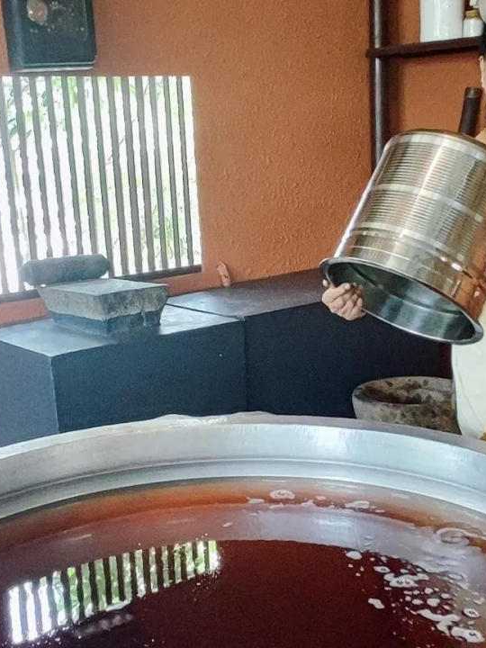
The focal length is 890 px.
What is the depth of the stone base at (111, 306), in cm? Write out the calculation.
Opposite edges: (40, 296), (169, 296)
Actual size: about 32.2 cm
Apparent size = 169 - 40 = 129 px
Depth = focal length * actual size / apparent size = 890 * 32.2 / 129 = 222.2 cm
